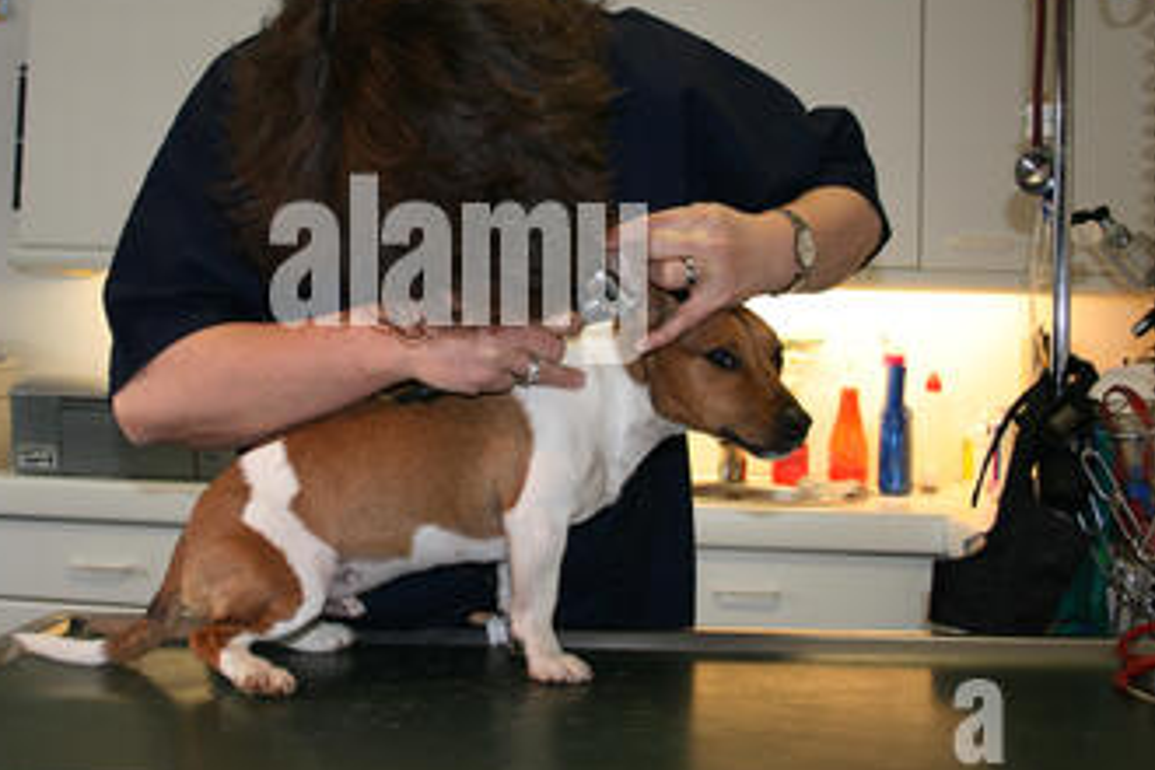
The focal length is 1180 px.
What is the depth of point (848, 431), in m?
2.576
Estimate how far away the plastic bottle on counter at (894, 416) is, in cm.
251.8
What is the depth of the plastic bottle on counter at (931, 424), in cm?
263.3
